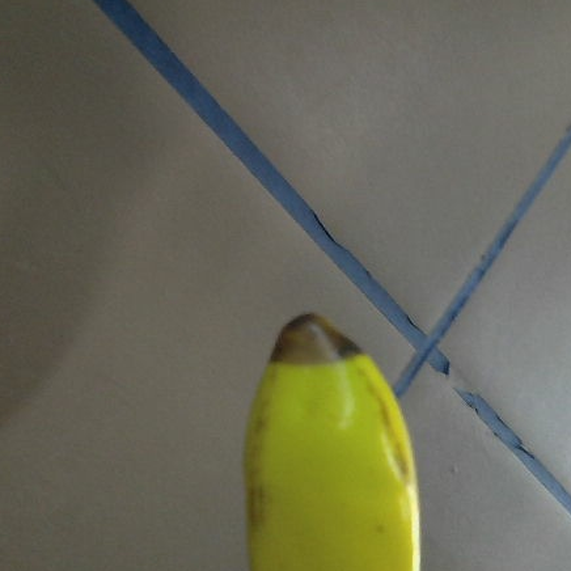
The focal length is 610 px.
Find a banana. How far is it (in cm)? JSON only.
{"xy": [330, 478], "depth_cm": 13.1}
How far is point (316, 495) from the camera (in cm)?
13.0
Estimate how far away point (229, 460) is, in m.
0.30
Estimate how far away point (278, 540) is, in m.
0.13
